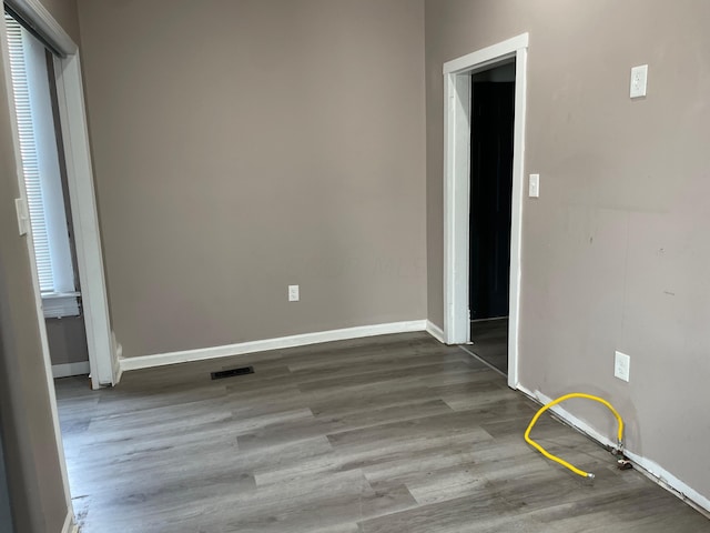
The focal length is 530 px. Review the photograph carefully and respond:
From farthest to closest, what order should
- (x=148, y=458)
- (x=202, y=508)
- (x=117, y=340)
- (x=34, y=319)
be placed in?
(x=117, y=340) > (x=148, y=458) > (x=202, y=508) > (x=34, y=319)

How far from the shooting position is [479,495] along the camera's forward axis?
84.8 inches

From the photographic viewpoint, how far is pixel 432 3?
3.70 meters

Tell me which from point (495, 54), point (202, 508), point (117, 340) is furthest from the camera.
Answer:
point (117, 340)

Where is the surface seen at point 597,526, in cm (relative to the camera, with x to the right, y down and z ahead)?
(90, 96, 195)

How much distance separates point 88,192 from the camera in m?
3.14

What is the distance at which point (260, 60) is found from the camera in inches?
139

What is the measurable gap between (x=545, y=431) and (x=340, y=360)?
1481 millimetres

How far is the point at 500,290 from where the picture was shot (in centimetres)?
451

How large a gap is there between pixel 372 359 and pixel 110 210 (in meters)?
2.00

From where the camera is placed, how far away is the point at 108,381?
11.0 feet

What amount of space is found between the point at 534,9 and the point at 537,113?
513 mm

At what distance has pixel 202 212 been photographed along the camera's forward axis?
3598mm

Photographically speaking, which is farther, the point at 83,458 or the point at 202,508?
the point at 83,458

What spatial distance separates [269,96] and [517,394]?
8.22 feet

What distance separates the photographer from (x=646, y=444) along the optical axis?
225 centimetres

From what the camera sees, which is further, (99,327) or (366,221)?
(366,221)

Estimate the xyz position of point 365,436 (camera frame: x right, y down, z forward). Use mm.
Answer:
(53, 856, 2645)

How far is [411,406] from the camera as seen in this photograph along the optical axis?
2945mm

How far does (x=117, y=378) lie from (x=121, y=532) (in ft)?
5.17

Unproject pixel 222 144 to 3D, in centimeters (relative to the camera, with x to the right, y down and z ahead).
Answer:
(-90, -82, 356)

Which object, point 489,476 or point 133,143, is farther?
point 133,143

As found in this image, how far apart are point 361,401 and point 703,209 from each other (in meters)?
1.93
